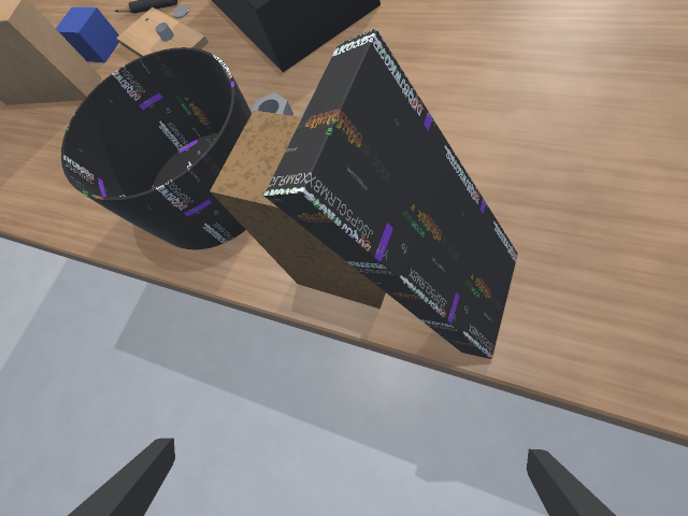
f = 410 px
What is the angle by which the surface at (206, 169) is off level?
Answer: 89 degrees
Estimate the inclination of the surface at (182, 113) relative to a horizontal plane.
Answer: 85 degrees
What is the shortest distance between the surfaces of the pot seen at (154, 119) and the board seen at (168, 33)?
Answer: 11 cm
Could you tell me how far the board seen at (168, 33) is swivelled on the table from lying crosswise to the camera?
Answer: 42 degrees
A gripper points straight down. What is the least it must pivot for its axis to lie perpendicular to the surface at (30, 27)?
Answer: 90 degrees
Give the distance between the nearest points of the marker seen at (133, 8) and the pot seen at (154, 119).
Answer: 23 cm
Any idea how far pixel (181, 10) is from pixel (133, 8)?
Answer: 7 cm
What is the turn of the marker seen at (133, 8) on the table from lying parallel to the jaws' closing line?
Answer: 2 degrees
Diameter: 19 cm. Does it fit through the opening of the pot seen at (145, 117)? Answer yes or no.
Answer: no
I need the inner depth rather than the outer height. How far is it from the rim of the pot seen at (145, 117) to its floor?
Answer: 9 cm
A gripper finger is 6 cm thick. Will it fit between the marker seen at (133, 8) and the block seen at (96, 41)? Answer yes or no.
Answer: no
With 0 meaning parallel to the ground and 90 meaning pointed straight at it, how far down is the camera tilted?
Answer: 63 degrees
